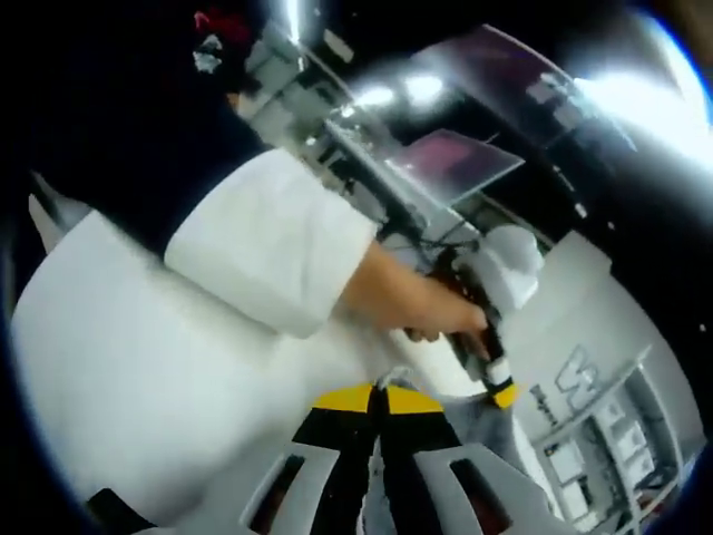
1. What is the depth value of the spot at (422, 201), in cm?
43.5cm
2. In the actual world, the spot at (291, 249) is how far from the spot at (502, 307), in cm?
17.1cm
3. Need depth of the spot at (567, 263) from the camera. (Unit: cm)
202.1cm
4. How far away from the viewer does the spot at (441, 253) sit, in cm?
400.7cm
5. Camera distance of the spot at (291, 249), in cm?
11.1cm
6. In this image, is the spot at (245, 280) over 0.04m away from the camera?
Yes
